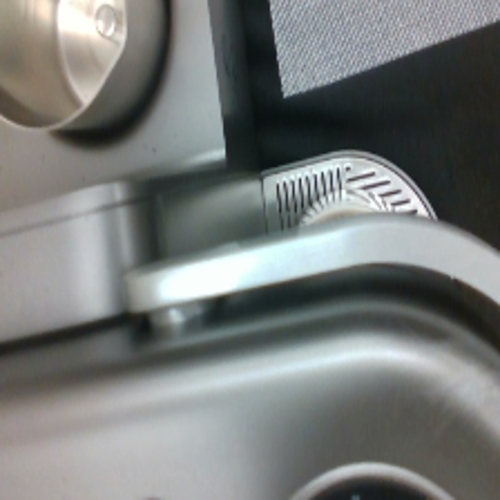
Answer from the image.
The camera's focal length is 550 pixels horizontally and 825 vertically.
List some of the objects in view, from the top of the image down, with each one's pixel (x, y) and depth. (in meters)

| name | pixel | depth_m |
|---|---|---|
| gray woven mat | [320, 43] | 0.418 |
| silver metal cup | [63, 63] | 0.352 |
| metal drain cover | [342, 184] | 0.401 |
| silver metal sink | [284, 387] | 0.125 |

